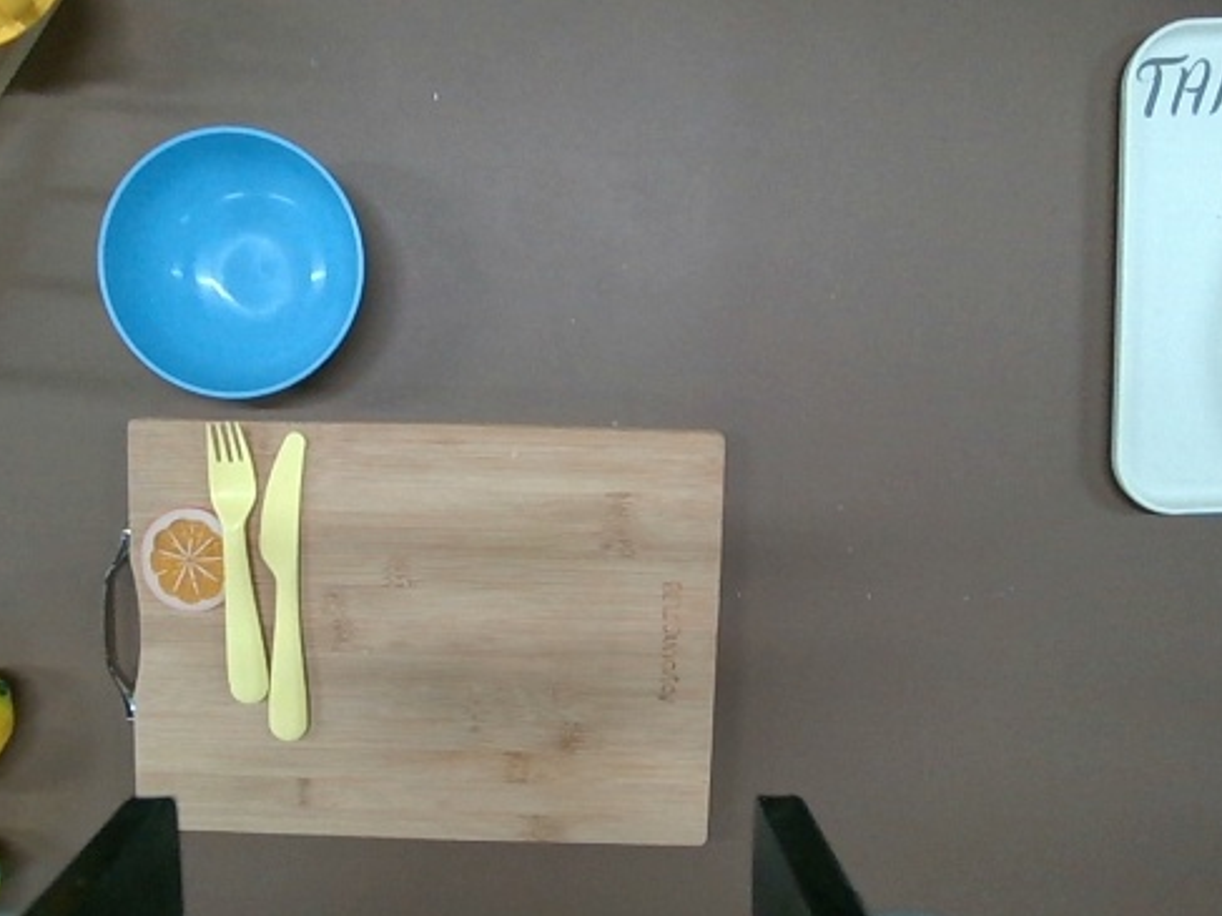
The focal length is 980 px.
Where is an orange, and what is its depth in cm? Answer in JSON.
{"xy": [184, 575], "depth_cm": 54.3}
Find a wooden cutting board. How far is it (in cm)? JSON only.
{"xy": [508, 583], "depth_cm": 54.5}
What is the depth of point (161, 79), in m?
0.534
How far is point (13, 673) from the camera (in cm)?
56.5
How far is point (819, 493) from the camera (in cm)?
55.1
